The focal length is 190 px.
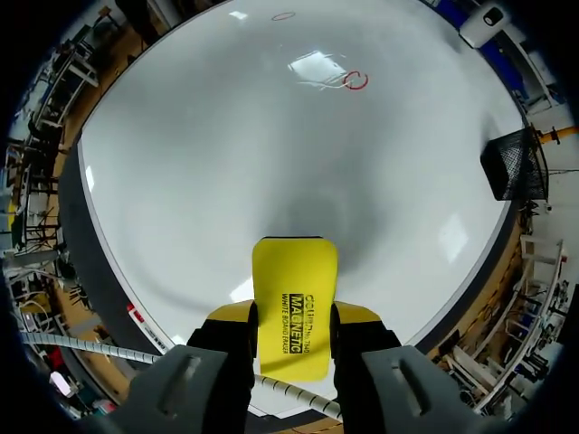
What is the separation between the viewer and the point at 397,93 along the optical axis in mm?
150

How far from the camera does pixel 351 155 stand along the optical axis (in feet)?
0.498

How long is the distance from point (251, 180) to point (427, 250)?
0.588 feet

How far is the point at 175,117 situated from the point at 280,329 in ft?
0.704

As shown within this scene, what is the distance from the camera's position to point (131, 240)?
153 mm

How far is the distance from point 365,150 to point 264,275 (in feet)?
0.431

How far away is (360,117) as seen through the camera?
0.495 feet

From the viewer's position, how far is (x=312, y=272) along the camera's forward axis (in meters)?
0.102

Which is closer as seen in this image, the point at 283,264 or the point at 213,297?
the point at 283,264

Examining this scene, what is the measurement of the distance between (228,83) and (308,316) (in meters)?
0.216

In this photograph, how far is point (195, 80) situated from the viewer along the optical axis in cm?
15.0

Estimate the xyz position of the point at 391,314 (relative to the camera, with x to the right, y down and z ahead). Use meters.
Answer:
(0.097, 0.093, 0.156)

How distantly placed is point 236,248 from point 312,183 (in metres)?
0.082

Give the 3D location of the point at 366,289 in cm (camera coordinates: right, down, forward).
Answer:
(6.5, 6.2, 15.5)

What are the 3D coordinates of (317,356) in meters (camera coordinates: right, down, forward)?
(0.015, 0.086, 0.098)

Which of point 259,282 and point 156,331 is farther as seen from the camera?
point 156,331

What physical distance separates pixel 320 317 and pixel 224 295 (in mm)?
95

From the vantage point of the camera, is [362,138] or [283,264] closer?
[283,264]

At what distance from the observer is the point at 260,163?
0.152 metres

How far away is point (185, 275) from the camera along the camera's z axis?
15.4cm

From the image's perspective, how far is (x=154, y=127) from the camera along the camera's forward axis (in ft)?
0.495
